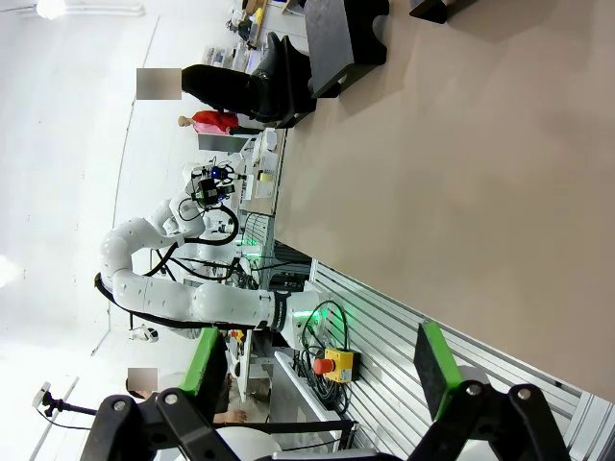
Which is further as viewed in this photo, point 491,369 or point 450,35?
point 491,369

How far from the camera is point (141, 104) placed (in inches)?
180.47

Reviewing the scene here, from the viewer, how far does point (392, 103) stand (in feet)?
1.703

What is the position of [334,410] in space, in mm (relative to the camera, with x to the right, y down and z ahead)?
(72, 472, 866)

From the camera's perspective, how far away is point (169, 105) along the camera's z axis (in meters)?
4.766

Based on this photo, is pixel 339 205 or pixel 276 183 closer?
pixel 339 205

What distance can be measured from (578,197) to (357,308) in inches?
26.65

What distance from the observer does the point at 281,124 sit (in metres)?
1.064

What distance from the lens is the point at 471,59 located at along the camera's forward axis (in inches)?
13.42

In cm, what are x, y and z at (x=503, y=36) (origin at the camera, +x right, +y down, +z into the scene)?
(21.0, -21.6, 28.9)

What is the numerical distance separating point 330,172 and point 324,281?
1.404ft

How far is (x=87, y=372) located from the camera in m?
3.437

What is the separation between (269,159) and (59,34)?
15.985 ft

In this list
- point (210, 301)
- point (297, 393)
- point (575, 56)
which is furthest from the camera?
point (297, 393)

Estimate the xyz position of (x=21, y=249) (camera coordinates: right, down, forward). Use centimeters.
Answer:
(-414.0, 17.2, 380.2)

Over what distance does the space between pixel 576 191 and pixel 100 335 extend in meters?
5.488

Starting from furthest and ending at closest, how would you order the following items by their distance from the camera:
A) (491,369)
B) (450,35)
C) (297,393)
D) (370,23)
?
(297,393), (370,23), (491,369), (450,35)

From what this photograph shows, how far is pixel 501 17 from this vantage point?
28.7cm

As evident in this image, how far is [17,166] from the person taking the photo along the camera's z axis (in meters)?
3.711

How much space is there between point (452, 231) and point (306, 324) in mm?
732

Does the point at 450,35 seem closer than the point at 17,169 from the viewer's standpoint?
Yes

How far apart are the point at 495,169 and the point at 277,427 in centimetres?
60.8

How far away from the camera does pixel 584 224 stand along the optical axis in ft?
0.675
